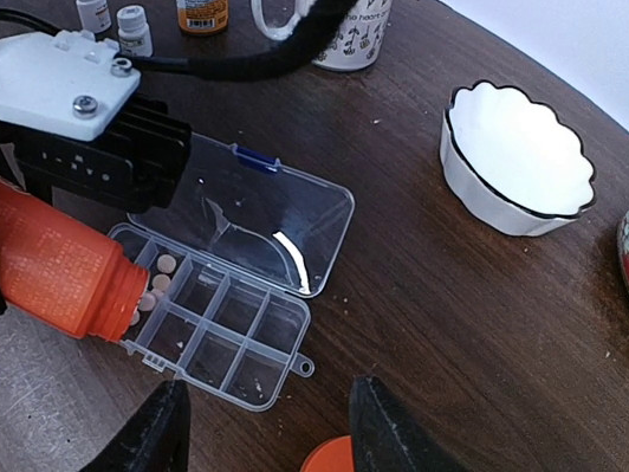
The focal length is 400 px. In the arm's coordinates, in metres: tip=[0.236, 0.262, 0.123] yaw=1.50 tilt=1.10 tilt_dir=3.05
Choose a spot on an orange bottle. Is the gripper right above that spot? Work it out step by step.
Orange bottle: pixel (58, 270)
Spot straight below the gripper: (261, 432)
Error right in the picture ≈ -0.088 m
Error up in the picture ≈ 0.055 m
Picture right, in the arm's axes = (cos(yaw), sin(yaw)) = (cos(1.50), sin(1.50)) = (0.071, 0.997)
Picture up, in the arm's axes = (-sin(yaw), cos(yaw)) = (-0.997, 0.071)
Move = error right · picture right + error up · picture up = -0.088 · (0.071, 0.997) + 0.055 · (-0.997, 0.071) = (-0.061, -0.084) m
Goal = tip + move = (0.236, 0.262) + (-0.061, -0.084) = (0.175, 0.178) m
Length of the move = √((-0.061)² + (-0.084)²) = 0.104 m
Lined up (within 0.02 m)? 0.104 ≥ 0.02, so no
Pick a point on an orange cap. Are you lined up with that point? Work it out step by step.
Orange cap: pixel (331, 457)
Spot straight below the gripper: (261, 432)
Error right in the picture ≈ 0.036 m
Error up in the picture ≈ -0.014 m
Picture right, in the arm's axes = (cos(yaw), sin(yaw)) = (cos(1.50), sin(1.50)) = (0.071, 0.997)
Picture up, in the arm's axes = (-sin(yaw), cos(yaw)) = (-0.997, 0.071)
Move = error right · picture right + error up · picture up = 0.036 · (0.071, 0.997) + (-0.014) · (-0.997, 0.071) = (0.017, 0.035) m
Goal = tip + move = (0.236, 0.262) + (0.017, 0.035) = (0.253, 0.297) m
Length of the move = √(0.017² + 0.035²) = 0.039 m
Lined up (within 0.02 m)? 0.039 ≥ 0.02, so no
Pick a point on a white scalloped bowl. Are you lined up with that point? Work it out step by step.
White scalloped bowl: pixel (518, 169)
Spot straight below the gripper: (261, 432)
Error right in the picture ≈ 0.216 m
Error up in the picture ≈ 0.176 m
Picture right, in the arm's axes = (cos(yaw), sin(yaw)) = (cos(1.50), sin(1.50)) = (0.071, 0.997)
Picture up, in the arm's axes = (-sin(yaw), cos(yaw)) = (-0.997, 0.071)
Move = error right · picture right + error up · picture up = 0.216 · (0.071, 0.997) + 0.176 · (-0.997, 0.071) = (-0.160, 0.228) m
Goal = tip + move = (0.236, 0.262) + (-0.160, 0.228) = (0.076, 0.490) m
Length of the move = √((-0.160)² + 0.228²) = 0.279 m
Lined up (within 0.02 m)? 0.279 ≥ 0.02, so no
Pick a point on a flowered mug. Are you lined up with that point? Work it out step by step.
Flowered mug: pixel (352, 51)
Spot straight below the gripper: (261, 432)
Error right in the picture ≈ 0.084 m
Error up in the picture ≈ 0.292 m
Picture right, in the arm's axes = (cos(yaw), sin(yaw)) = (cos(1.50), sin(1.50)) = (0.071, 0.997)
Picture up, in the arm's axes = (-sin(yaw), cos(yaw)) = (-0.997, 0.071)
Move = error right · picture right + error up · picture up = 0.084 · (0.071, 0.997) + 0.292 · (-0.997, 0.071) = (-0.285, 0.104) m
Goal = tip + move = (0.236, 0.262) + (-0.285, 0.104) = (-0.049, 0.366) m
Length of the move = √((-0.285)² + 0.104²) = 0.303 m
Lined up (within 0.02 m)? 0.303 ≥ 0.02, so no
